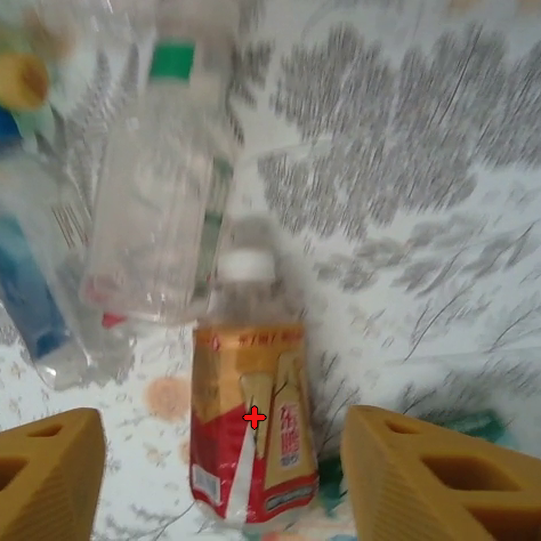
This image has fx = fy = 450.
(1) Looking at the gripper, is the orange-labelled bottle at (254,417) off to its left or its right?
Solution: right
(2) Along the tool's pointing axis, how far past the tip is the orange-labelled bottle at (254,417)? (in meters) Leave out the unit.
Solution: 0.086
